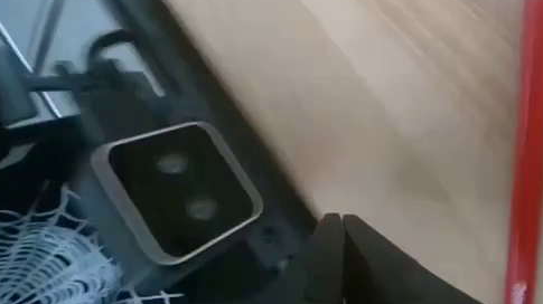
**Question:** Which one, up or down in the camera frame, makes the tool point straight at the red pencil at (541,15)?
**Answer:** Up

**Question:** Determine the left-right offset of the red pencil from the fingertips.
**Answer:** Right 4 centimeters

**Question:** Quick one: depth of the red pencil?
**Answer:** About 8 centimeters

